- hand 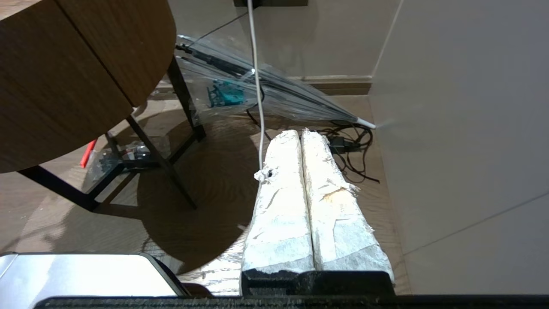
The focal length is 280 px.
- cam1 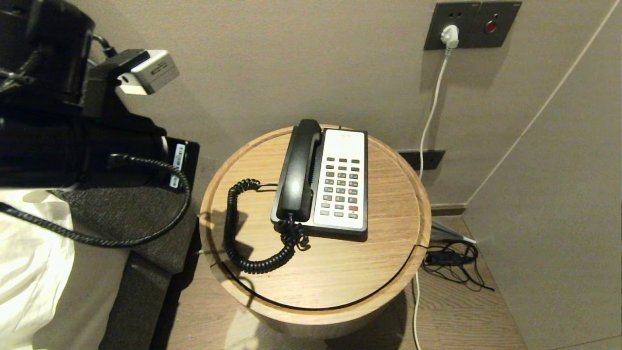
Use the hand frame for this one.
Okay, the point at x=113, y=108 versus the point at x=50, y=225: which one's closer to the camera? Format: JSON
{"estimate": "point at x=113, y=108"}
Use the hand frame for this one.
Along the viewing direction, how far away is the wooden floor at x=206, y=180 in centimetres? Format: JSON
{"estimate_cm": 78.0}
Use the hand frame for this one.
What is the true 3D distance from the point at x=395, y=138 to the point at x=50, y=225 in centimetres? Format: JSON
{"estimate_cm": 92.7}
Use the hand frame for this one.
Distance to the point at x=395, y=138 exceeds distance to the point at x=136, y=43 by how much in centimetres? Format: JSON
{"estimate_cm": 37.6}
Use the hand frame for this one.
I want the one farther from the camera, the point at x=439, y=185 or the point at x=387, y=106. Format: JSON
{"estimate": "point at x=387, y=106"}
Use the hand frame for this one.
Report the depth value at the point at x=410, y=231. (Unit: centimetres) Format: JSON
{"estimate_cm": 63.1}
